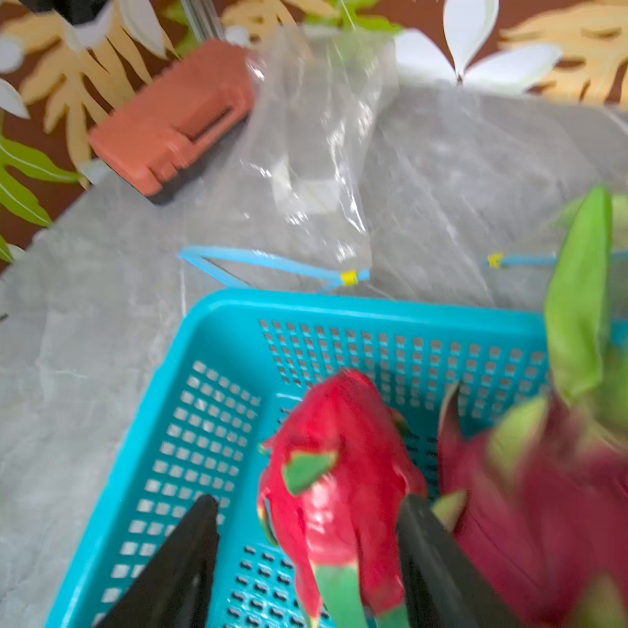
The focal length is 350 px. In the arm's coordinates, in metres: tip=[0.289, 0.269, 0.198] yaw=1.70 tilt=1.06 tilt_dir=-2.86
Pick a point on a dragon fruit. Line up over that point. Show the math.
Dragon fruit: pixel (339, 476)
Going straight down, the gripper lands at: (349, 531)
Error right in the picture ~ -0.002 m
Error up in the picture ~ 0.020 m
Picture right, in the arm's axes = (cos(yaw), sin(yaw)) = (cos(1.70), sin(1.70)) = (-0.129, 0.992)
Picture up, in the arm's axes = (-sin(yaw), cos(yaw)) = (-0.992, -0.129)
Move = error right * picture right + error up * picture up = -0.002 * (-0.129, 0.992) + 0.020 * (-0.992, -0.129) = (-0.020, -0.005) m
Goal = tip + move = (0.289, 0.269) + (-0.020, -0.005) = (0.269, 0.264) m
Distance to move = sqrt((-0.020)**2 + (-0.005)**2) = 0.021 m
Lined up before the move (within 0.02 m)? 0.021 >= 0.02, so no
